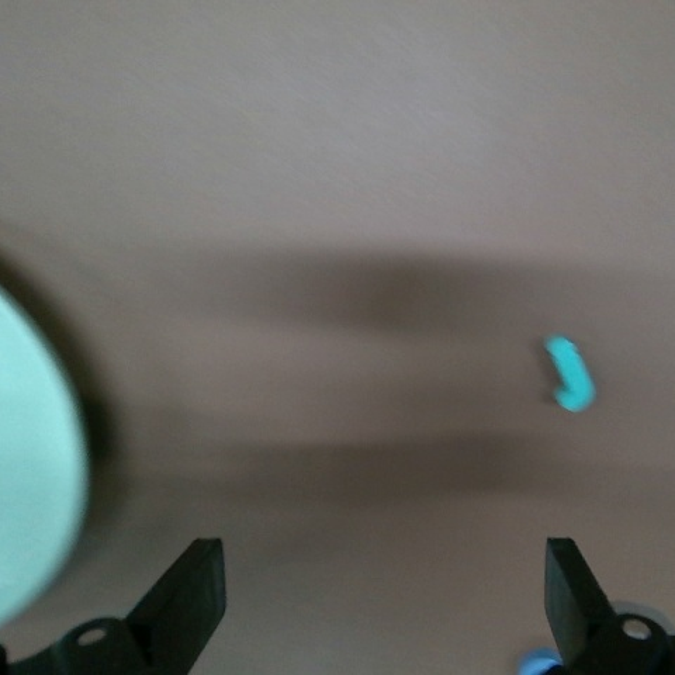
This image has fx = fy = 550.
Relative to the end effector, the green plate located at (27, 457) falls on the left.
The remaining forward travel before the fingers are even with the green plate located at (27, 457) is 63 mm.
